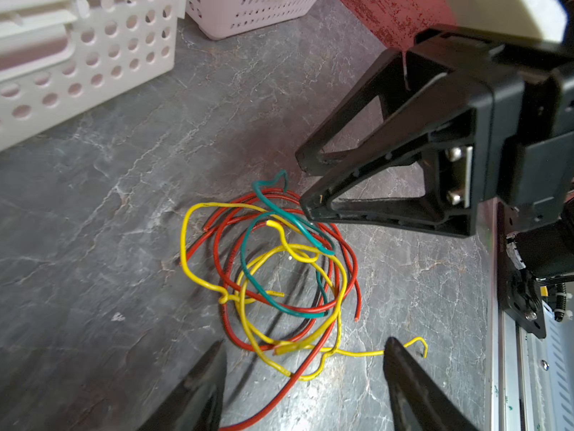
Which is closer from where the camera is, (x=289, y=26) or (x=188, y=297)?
(x=188, y=297)

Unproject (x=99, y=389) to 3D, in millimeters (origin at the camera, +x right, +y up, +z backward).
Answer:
(-93, -81, -129)

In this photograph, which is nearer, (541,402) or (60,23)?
(60,23)

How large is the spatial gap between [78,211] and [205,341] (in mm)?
107

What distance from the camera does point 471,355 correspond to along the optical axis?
230 millimetres

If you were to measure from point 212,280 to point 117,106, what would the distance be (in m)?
0.144

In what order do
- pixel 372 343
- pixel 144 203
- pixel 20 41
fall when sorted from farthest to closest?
pixel 372 343 > pixel 144 203 > pixel 20 41

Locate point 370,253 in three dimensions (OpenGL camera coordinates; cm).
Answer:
(8.3, -3.5, -23.3)

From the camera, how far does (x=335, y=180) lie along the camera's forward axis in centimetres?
10.8

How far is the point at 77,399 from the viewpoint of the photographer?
0.125 meters

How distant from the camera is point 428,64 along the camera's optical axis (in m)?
0.106

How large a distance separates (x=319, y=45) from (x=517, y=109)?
353 mm

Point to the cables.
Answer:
[273, 268]

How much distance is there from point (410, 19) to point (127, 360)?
0.658 metres

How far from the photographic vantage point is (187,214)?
16.6cm

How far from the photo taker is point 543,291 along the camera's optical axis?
33.1 cm

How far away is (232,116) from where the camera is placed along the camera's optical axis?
9.28 inches

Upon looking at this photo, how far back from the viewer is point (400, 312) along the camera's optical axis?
0.218m
